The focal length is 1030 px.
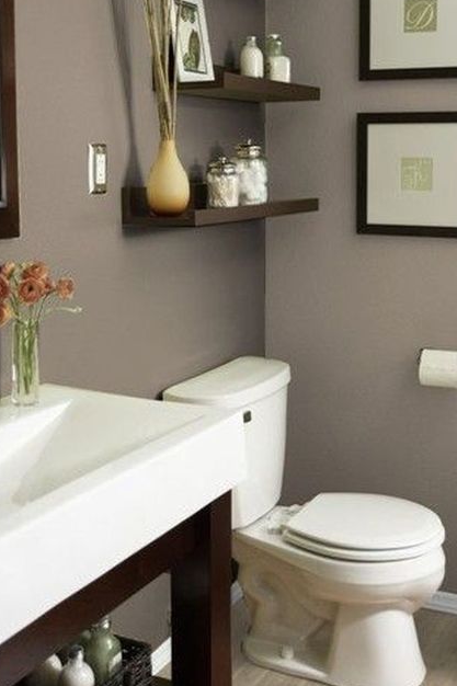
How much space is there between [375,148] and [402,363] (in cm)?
64

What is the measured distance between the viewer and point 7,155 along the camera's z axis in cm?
203

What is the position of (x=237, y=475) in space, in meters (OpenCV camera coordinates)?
(0.02, 0.25, 1.98)

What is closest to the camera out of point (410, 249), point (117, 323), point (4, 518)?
point (4, 518)

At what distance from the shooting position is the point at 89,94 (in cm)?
227

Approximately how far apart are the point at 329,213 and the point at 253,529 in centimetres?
98

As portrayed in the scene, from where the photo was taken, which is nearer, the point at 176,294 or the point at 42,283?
the point at 42,283

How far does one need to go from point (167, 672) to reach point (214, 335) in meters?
0.91

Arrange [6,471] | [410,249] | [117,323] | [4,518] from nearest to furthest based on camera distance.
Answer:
[4,518], [6,471], [117,323], [410,249]

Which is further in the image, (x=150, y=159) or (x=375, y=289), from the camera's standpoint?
(x=375, y=289)

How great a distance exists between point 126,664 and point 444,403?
1.41 m

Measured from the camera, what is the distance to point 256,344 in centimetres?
322

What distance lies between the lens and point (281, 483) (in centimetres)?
308

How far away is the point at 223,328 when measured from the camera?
298cm

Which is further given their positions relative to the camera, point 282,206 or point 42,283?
point 282,206

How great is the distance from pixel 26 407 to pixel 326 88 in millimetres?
1530

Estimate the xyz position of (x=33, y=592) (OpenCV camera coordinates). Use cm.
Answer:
(-26, 34, 142)

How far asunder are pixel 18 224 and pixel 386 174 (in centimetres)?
131

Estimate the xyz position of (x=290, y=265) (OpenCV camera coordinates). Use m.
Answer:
(0.19, -0.24, 3.20)

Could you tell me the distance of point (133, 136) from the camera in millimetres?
2439

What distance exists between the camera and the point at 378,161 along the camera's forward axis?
3.01 m

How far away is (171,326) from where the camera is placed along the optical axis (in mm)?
2709

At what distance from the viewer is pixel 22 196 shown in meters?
2.11
